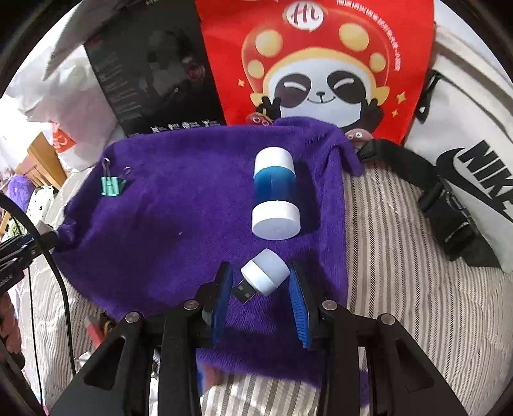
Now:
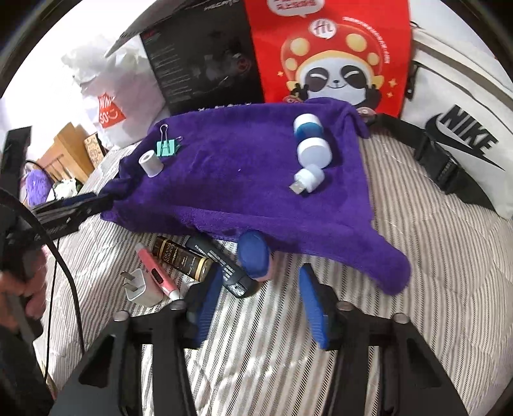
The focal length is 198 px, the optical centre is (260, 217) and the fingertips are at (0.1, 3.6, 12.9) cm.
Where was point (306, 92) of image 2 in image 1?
[277, 107]
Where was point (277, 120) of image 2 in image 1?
[237, 150]
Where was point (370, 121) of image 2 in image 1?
[364, 152]
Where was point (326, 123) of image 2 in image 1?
[302, 154]
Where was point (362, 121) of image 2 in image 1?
[354, 151]
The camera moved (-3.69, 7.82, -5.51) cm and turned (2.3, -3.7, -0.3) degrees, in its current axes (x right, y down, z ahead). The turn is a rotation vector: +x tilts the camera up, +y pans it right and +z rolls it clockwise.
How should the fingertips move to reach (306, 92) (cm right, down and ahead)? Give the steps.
Match in image 1: (277, 107)
Lens distortion: too large to triangulate
Depth: about 24.5 cm
Right of the camera: about 6.7 cm
Down from the camera: about -18.7 cm
Offset = (right, down, depth) - fingertips = (6.7, -18.7, 24.5) - (0.1, 3.6, 12.9) = (6.6, -22.3, 11.6) cm
Would the fingertips close on that exact spot? no
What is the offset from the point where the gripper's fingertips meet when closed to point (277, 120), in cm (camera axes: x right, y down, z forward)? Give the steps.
Match in image 1: (237, 150)
Lens distortion: too large to triangulate
Depth: about 26.6 cm
Right of the camera: about 2.5 cm
Down from the camera: about -14.4 cm
Offset = (right, down, depth) - fingertips = (2.5, -14.4, 26.6) - (0.1, 3.6, 12.9) = (2.4, -18.0, 13.7) cm
Would the fingertips close on that exact spot? no
